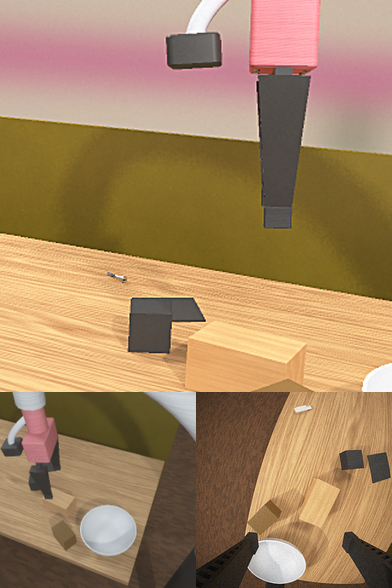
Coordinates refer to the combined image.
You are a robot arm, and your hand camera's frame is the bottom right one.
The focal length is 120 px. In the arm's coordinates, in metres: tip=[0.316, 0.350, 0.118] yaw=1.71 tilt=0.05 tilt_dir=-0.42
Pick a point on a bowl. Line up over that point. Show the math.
Bowl: at (277, 561)
Going straight down, the gripper lands at: (299, 504)
Gap right in the picture ≈ -0.060 m
Gap up in the picture ≈ -0.182 m
Picture right, in the arm's axes = (cos(yaw), sin(yaw)) = (cos(1.71), sin(1.71)) = (-0.139, 0.990)
Picture up, in the arm's axes = (-sin(yaw), cos(yaw)) = (-0.990, -0.139)
Move = gap right × picture right + gap up × picture up = -0.060 × (-0.139, 0.990) + (-0.182) × (-0.990, -0.139) = (0.189, -0.034) m
New position = tip + move = (0.316, 0.350) + (0.189, -0.034) = (0.505, 0.316) m
Length of the move = √(0.189² + (-0.034)²) = 0.192 m
Lined up before the move (within 0.02 m)? 0.192 ≥ 0.02, so no
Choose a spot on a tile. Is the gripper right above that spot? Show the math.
Tile: at (379, 467)
Going straight down, the gripper lands at: (299, 504)
Gap right in the picture ≈ 0.226 m
Gap up in the picture ≈ 0.103 m
Picture right, in the arm's axes = (cos(yaw), sin(yaw)) = (cos(1.71), sin(1.71)) = (-0.139, 0.990)
Picture up, in the arm's axes = (-sin(yaw), cos(yaw)) = (-0.990, -0.139)
Move = gap right × picture right + gap up × picture up = 0.226 × (-0.139, 0.990) + 0.103 × (-0.990, -0.139) = (-0.133, 0.209) m
New position = tip + move = (0.316, 0.350) + (-0.133, 0.209) = (0.183, 0.559) m
Length of the move = √((-0.133)² + 0.209²) = 0.248 m
Lined up (within 0.02 m)? 0.248 ≥ 0.02, so no
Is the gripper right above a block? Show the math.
Block: at (318, 502)
Going straight down, the gripper lands at: (299, 504)
Gap right in the picture ≈ 0.038 m
Gap up in the picture ≈ 0.015 m
Picture right, in the arm's axes = (cos(yaw), sin(yaw)) = (cos(1.71), sin(1.71)) = (-0.139, 0.990)
Picture up, in the arm's axes = (-sin(yaw), cos(yaw)) = (-0.990, -0.139)
Move = gap right × picture right + gap up × picture up = 0.038 × (-0.139, 0.990) + 0.015 × (-0.990, -0.139) = (-0.020, 0.036) m
New position = tip + move = (0.316, 0.350) + (-0.020, 0.036) = (0.296, 0.386) m
Length of the move = √((-0.020)² + 0.036²) = 0.041 m
Lined up (within 0.02 m)? 0.041 ≥ 0.02, so no
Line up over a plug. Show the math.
Plug: at (302, 409)
Going straight down, the gripper lands at: (299, 504)
Gap right in the picture ≈ 0.007 m
Gap up in the picture ≈ 0.240 m
Picture right, in the arm's axes = (cos(yaw), sin(yaw)) = (cos(1.71), sin(1.71)) = (-0.139, 0.990)
Picture up, in the arm's axes = (-sin(yaw), cos(yaw)) = (-0.990, -0.139)
Move = gap right × picture right + gap up × picture up = 0.007 × (-0.139, 0.990) + 0.240 × (-0.990, -0.139) = (-0.239, -0.026) m
New position = tip + move = (0.316, 0.350) + (-0.239, -0.026) = (0.077, 0.324) m
Length of the move = √((-0.239)² + (-0.026)²) = 0.240 m
Lined up before the move (within 0.02 m)? 0.240 ≥ 0.02, so no
